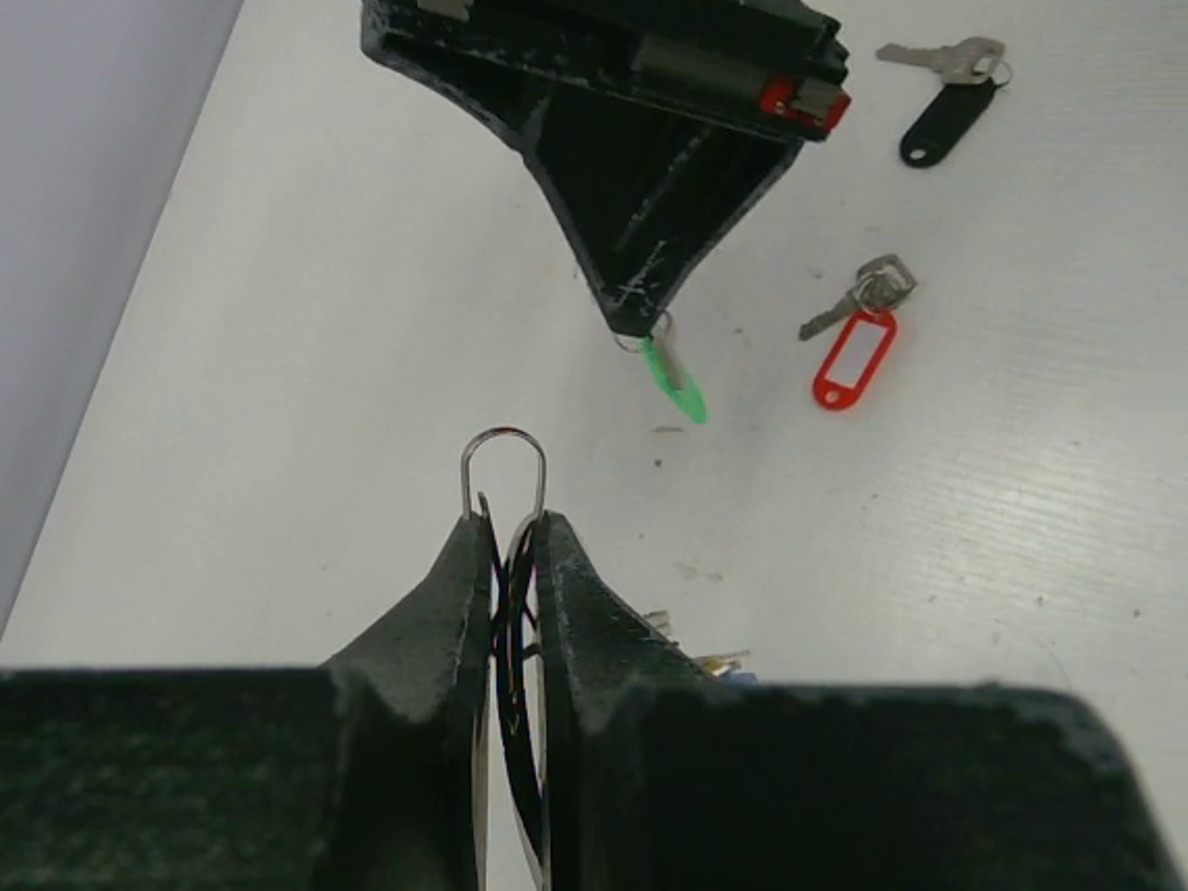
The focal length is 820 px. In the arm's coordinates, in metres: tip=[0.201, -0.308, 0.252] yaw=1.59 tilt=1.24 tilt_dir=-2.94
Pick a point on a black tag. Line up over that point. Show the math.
Black tag: at (960, 102)
Where the gripper would land: (789, 625)
Gap right in the picture ≈ 0.096 m
Gap up in the picture ≈ 0.218 m
Picture right, in the arm's axes = (cos(yaw), sin(yaw)) = (cos(1.59), sin(1.59)) = (-0.019, 1.000)
Picture up, in the arm's axes = (-sin(yaw), cos(yaw)) = (-1.000, -0.019)
Move = gap right × picture right + gap up × picture up = 0.096 × (-0.019, 1.000) + 0.218 × (-1.000, -0.019) = (-0.220, 0.092) m
New position = tip + move = (0.201, -0.308) + (-0.220, 0.092) = (-0.019, -0.216) m
Distance to move = √((-0.220)² + 0.092²) = 0.238 m
Lined up to begin with (within 0.02 m)? 0.238 ≥ 0.02, so no
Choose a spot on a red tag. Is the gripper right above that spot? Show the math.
Red tag: at (848, 370)
Where the gripper would land: (789, 625)
Gap right in the picture ≈ 0.035 m
Gap up in the picture ≈ 0.105 m
Picture right, in the arm's axes = (cos(yaw), sin(yaw)) = (cos(1.59), sin(1.59)) = (-0.019, 1.000)
Picture up, in the arm's axes = (-sin(yaw), cos(yaw)) = (-1.000, -0.019)
Move = gap right × picture right + gap up × picture up = 0.035 × (-0.019, 1.000) + 0.105 × (-1.000, -0.019) = (-0.106, 0.033) m
New position = tip + move = (0.201, -0.308) + (-0.106, 0.033) = (0.095, -0.275) m
Distance to move = √((-0.106)² + 0.033²) = 0.111 m
Lined up (within 0.02 m)? 0.111 ≥ 0.02, so no
